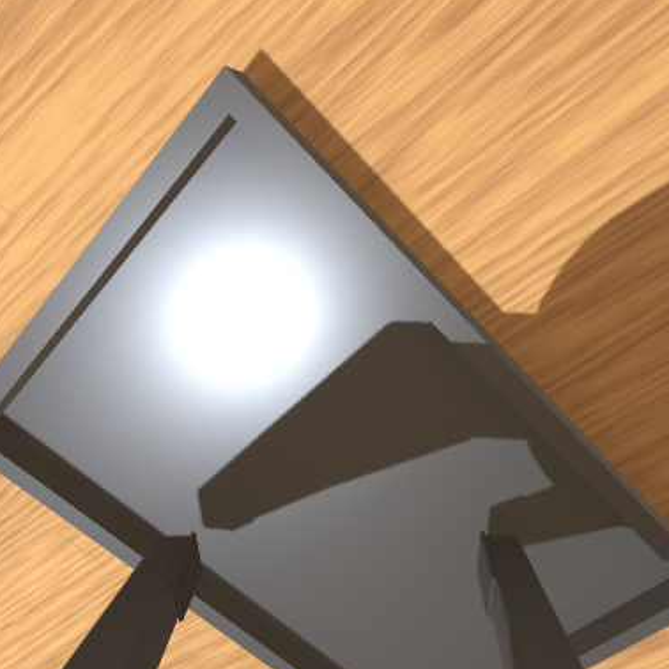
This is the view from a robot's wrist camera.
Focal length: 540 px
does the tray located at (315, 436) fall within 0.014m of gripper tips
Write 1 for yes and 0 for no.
0

